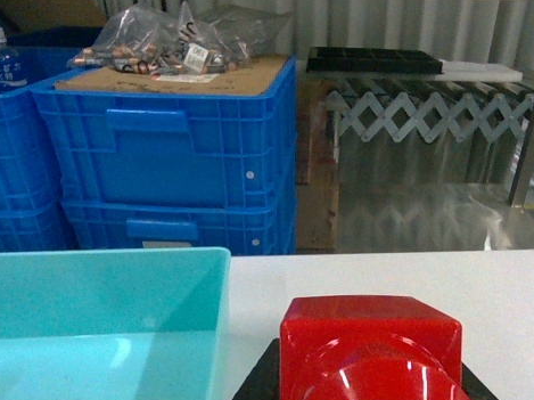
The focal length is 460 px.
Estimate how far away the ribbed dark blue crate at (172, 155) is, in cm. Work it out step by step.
Real size ~ 15.8 cm
Edge pixels: (166, 93), (178, 206)
Size in the image = sqrt((178 - 166)**2 + (206 - 93)**2) = 114 px
Distance = focal length * real size / size in the image = 460 * 15.8 / 114 = 63.8 cm
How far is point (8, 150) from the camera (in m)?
0.593
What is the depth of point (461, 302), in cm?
56.9
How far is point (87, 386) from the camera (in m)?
0.426
